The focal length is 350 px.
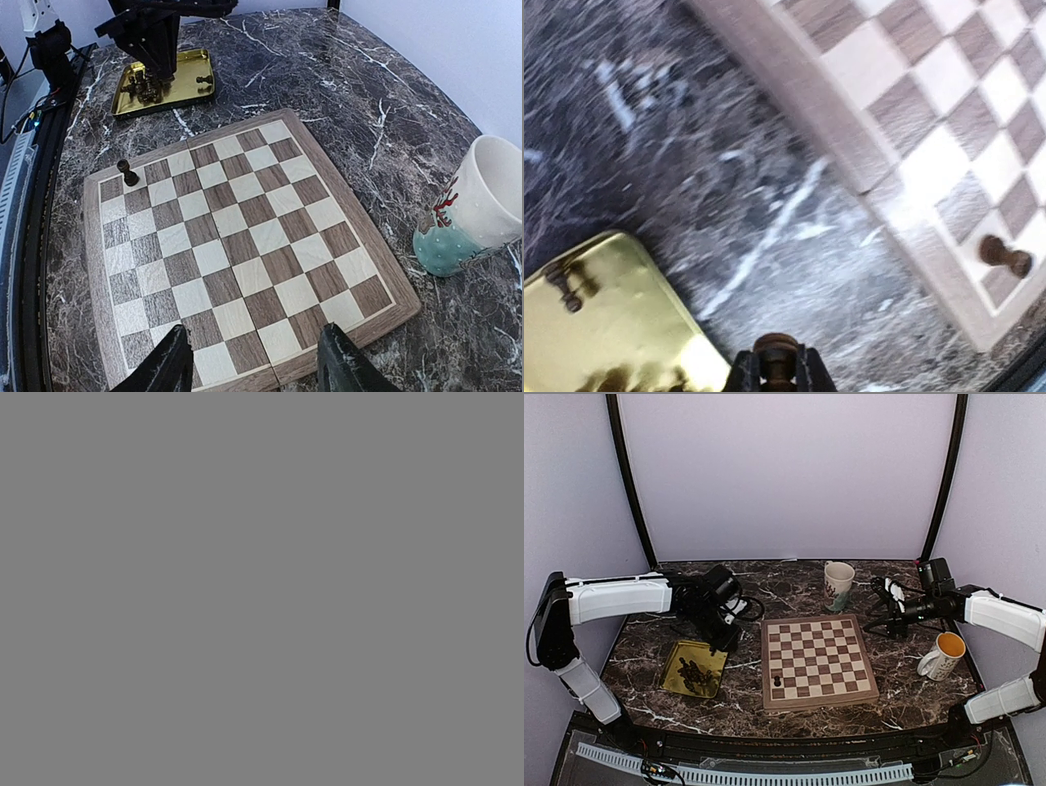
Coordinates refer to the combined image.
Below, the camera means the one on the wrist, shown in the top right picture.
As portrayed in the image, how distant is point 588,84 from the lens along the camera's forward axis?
15.1cm

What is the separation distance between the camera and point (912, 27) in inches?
5.62

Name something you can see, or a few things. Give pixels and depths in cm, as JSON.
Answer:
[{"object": "gold tray", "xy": [544, 340], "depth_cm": 16.6}]

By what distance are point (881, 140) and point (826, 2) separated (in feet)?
0.214

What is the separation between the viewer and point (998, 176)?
6.46 inches

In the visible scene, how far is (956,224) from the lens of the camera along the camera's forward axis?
0.164 meters

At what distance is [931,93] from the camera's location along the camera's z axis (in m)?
0.150

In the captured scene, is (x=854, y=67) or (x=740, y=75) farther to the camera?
(x=740, y=75)

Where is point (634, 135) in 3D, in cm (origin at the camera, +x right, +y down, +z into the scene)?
(-7.4, -2.9, 15.9)

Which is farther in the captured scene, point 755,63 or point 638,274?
point 638,274

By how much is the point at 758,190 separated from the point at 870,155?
5.7 cm

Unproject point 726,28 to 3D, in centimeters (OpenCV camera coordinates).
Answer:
(-2.4, -6.8, 13.1)

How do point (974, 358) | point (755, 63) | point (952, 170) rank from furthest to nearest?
point (974, 358) > point (952, 170) > point (755, 63)

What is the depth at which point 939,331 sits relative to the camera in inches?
8.04

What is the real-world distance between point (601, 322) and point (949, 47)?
0.234 m

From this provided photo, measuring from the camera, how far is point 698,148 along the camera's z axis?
0.541ft

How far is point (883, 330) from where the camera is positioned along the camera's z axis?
197 mm

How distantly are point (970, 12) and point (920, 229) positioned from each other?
0.375 ft
